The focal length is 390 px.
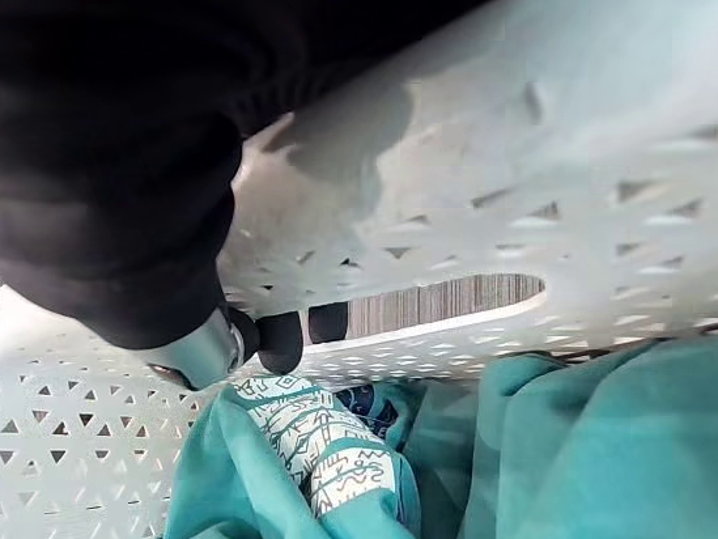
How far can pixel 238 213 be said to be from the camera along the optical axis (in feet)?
0.233

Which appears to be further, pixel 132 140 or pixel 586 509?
pixel 586 509

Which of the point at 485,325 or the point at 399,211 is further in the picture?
the point at 485,325

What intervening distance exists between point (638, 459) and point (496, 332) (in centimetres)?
4.8

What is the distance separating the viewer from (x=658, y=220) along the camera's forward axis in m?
0.066

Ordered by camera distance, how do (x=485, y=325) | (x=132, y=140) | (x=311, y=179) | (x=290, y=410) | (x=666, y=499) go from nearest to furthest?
(x=132, y=140) → (x=311, y=179) → (x=666, y=499) → (x=485, y=325) → (x=290, y=410)

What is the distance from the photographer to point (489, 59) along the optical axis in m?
0.049

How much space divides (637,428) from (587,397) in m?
0.021

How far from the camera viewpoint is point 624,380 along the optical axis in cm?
11.0

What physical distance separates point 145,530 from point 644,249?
0.739ft

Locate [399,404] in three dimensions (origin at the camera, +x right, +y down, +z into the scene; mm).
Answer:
(21, 71, 208)

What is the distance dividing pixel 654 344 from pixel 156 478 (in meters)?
0.214

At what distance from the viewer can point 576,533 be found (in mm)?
96

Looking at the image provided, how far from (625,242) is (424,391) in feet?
0.491

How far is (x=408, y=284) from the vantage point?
0.091m

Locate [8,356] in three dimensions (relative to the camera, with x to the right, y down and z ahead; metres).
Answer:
(-0.134, 0.033, 0.138)

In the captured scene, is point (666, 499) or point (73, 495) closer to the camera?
point (666, 499)

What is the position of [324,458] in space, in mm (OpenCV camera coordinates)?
(-13, 72, 147)

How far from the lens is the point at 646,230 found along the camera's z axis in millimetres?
69

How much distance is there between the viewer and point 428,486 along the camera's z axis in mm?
164

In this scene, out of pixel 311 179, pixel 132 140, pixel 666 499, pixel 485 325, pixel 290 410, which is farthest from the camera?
pixel 290 410

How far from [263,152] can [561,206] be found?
0.151 feet

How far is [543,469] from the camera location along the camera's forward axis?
116 mm
